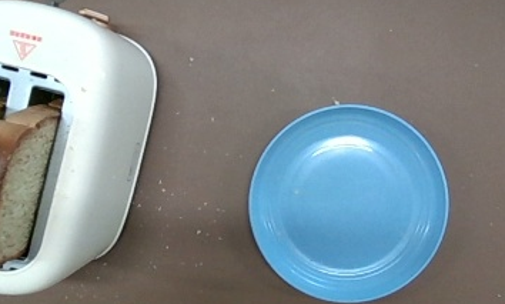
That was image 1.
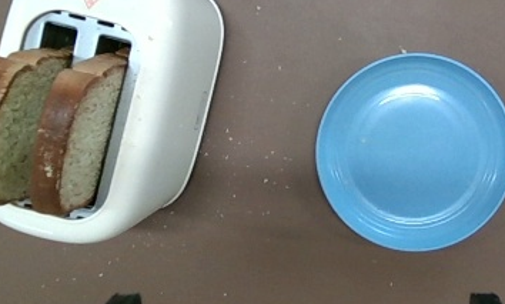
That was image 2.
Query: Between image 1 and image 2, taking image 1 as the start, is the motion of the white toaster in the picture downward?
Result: no
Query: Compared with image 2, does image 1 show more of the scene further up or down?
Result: up
